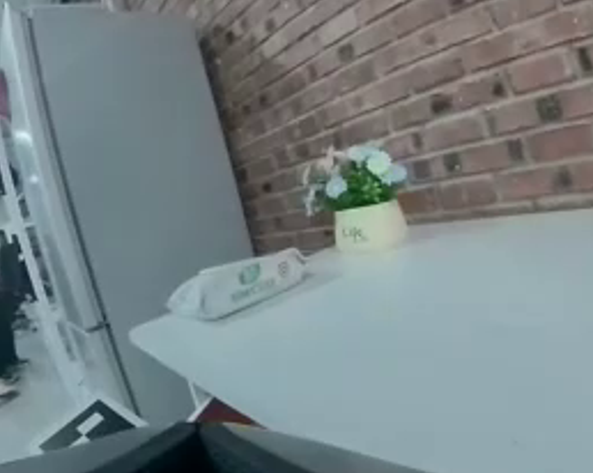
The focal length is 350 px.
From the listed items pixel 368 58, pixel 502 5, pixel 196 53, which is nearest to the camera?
pixel 502 5

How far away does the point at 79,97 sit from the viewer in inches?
27.21

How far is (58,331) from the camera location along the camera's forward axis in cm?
102.6

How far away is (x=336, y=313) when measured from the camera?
1.246 feet

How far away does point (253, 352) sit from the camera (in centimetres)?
32.2

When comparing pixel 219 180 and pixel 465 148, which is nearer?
pixel 465 148

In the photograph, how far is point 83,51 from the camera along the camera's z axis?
700 mm

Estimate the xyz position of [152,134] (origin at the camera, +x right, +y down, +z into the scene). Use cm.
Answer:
(-36.3, -27.1, 82.8)

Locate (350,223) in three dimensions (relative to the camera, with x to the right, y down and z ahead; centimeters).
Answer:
(9.3, -2.2, 60.3)

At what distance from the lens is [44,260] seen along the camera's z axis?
3.200 ft

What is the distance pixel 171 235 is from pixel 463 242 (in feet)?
2.15

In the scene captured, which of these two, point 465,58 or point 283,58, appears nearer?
point 465,58

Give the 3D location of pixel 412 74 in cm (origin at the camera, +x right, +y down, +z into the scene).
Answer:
(23.9, -31.8, 66.7)

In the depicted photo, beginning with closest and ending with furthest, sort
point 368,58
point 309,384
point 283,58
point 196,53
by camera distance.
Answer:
point 309,384, point 368,58, point 283,58, point 196,53

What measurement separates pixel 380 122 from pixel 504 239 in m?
0.37

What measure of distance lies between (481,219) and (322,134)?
40.7 cm

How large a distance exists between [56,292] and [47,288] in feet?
0.48

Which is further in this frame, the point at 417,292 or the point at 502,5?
the point at 502,5

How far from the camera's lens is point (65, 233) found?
66.3cm

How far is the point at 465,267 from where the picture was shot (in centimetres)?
42.5

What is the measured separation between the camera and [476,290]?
1.147 feet

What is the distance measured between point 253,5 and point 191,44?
219 millimetres

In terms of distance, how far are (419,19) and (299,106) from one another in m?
0.35
